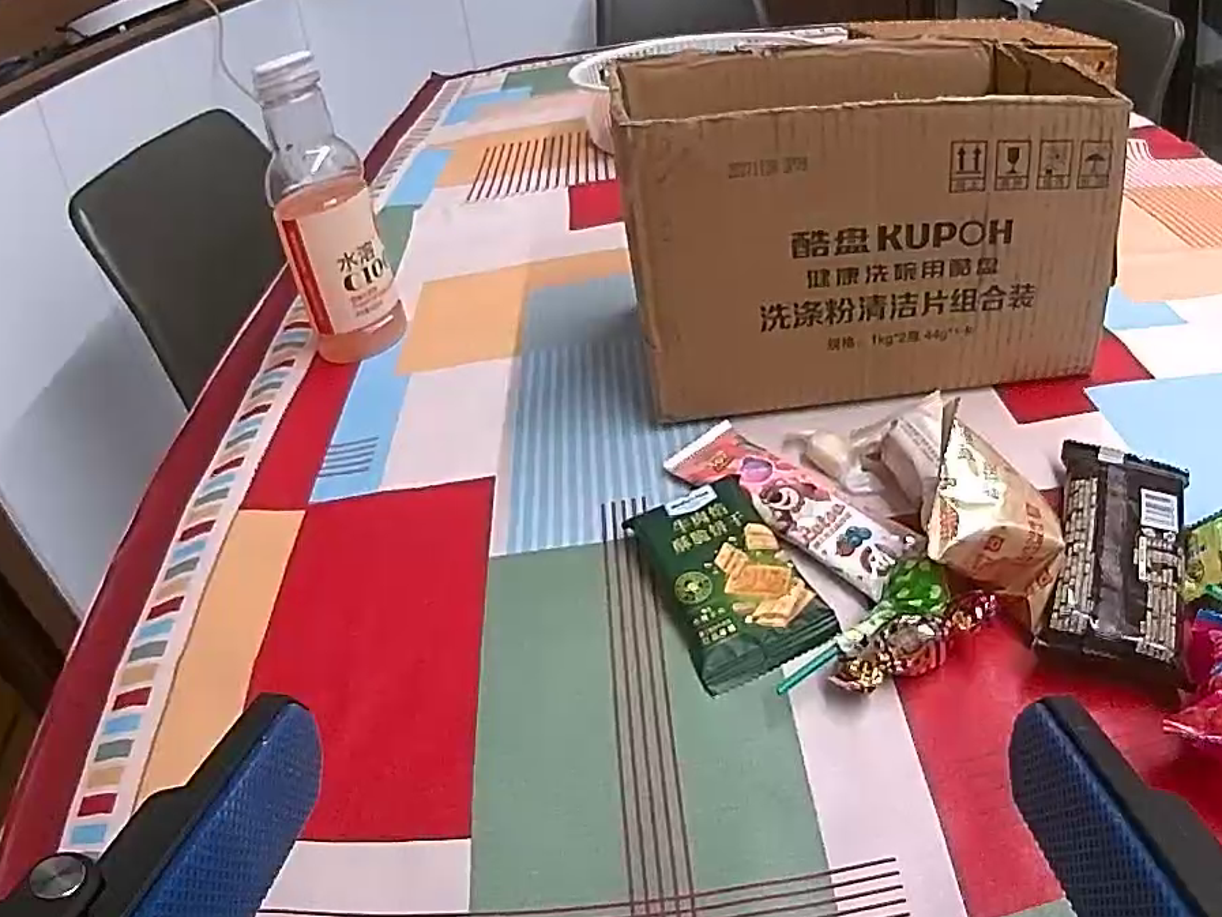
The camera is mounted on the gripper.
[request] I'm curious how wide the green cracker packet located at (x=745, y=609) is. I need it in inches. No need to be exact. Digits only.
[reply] 2
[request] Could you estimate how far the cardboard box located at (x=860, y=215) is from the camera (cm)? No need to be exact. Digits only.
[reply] 34
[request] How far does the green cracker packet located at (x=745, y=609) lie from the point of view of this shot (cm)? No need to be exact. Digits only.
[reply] 30
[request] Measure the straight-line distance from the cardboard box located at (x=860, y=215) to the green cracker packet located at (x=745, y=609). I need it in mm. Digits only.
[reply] 172
